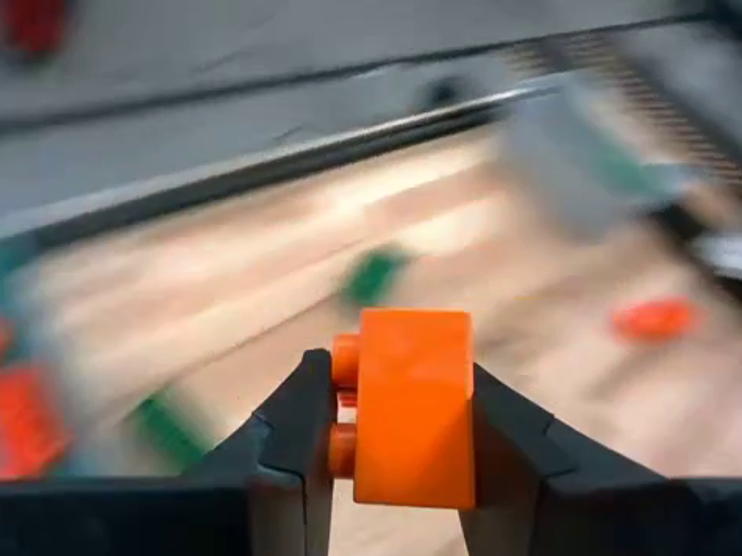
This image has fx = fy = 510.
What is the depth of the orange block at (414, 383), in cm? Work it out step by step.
Physical size: about 3.2 cm
Edge pixels: (414, 310), (414, 506)
Size in pixels = 506 - 310 = 196 px
Distance = focal length * physical size / size in pixels = 510 * 3.2 / 196 = 8.3 cm
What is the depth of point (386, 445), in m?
0.081
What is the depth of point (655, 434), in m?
0.459
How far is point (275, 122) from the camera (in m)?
1.815
